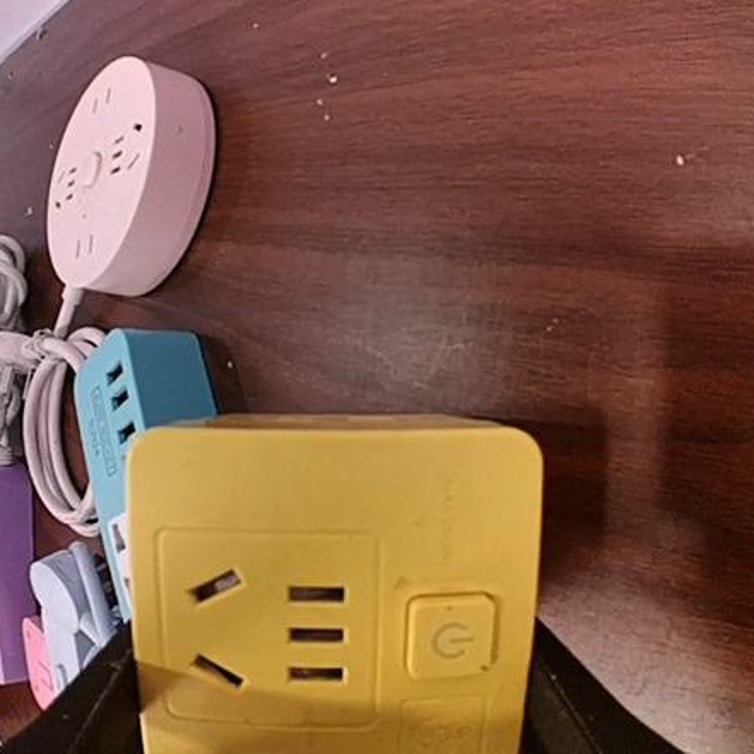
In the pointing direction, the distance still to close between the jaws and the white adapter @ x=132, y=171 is 14.2 centimeters.
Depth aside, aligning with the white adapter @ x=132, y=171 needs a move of 6.9 centimeters left and 6.4 centimeters up.
